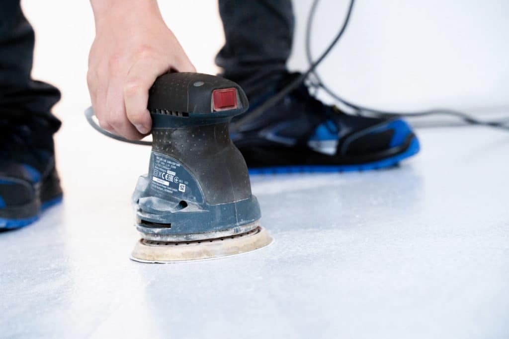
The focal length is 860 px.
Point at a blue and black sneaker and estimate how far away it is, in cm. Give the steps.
Position in the image: (318, 137)
Edges: (230, 129), (418, 145)
Span in the image = √((418 - 230)² + (145 - 129)²) = 189 px
True span ≈ 23.5 cm
Depth = focal length × true span / span in the image = 860 × 23.5 / 189 = 106.9 cm
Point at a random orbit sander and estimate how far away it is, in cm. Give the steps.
Position in the image: (195, 174)
Edges: (194, 74), (197, 258)
Span in the image = √((197 - 194)² + (258 - 74)²) = 184 px
True span ≈ 15.3 cm
Depth = focal length × true span / span in the image = 860 × 15.3 / 184 = 71.5 cm
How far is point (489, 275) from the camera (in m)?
0.632
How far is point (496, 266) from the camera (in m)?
0.645
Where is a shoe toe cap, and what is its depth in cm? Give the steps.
Position in the image: (379, 138)
Edges: (343, 148), (411, 128)
Span in the image = √((411 - 343)² + (148 - 128)²) = 71 px
True span ≈ 8.8 cm
Depth = focal length × true span / span in the image = 860 × 8.8 / 71 = 106.6 cm
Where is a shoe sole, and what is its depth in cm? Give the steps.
Position in the image: (343, 168)
Edges: (250, 172), (420, 148)
Span in the image = √((420 - 250)² + (172 - 148)²) = 172 px
True span ≈ 21.1 cm
Depth = focal length × true span / span in the image = 860 × 21.1 / 172 = 105.5 cm
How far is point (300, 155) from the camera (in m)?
1.072
